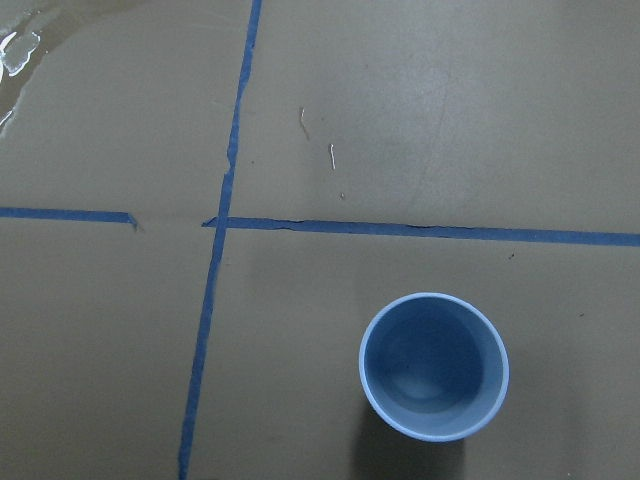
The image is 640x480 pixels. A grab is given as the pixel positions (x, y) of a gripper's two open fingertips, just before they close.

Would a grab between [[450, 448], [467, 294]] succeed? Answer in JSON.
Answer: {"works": true}

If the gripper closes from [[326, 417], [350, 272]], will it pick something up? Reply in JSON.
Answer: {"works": false, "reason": "misses"}

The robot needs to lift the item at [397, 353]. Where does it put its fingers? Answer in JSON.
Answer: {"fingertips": [[374, 425], [510, 353]]}

